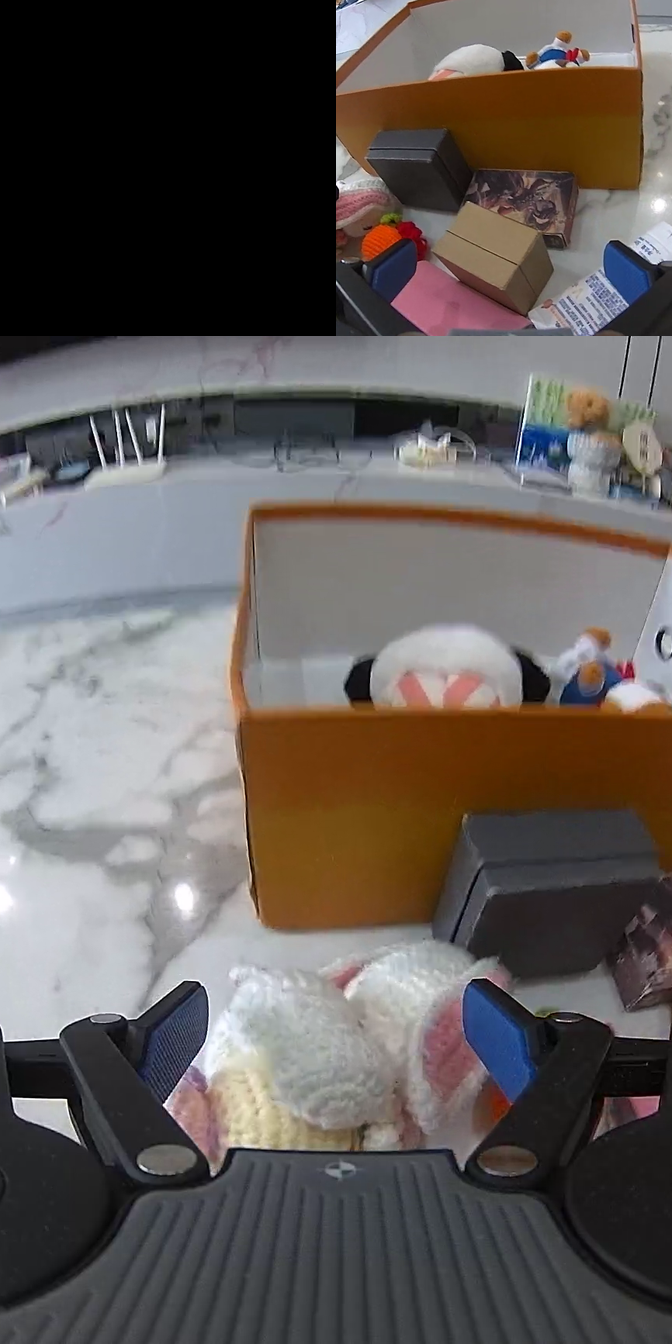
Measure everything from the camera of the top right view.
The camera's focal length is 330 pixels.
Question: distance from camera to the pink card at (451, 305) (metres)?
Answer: 0.206m

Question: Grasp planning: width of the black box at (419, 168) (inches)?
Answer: 3.2in

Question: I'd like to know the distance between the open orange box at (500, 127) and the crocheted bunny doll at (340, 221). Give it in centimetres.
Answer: 15.4cm

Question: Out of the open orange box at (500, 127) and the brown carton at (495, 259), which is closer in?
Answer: The brown carton

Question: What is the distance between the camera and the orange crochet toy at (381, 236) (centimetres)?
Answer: 24.2cm

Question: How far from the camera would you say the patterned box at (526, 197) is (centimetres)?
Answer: 25.3cm

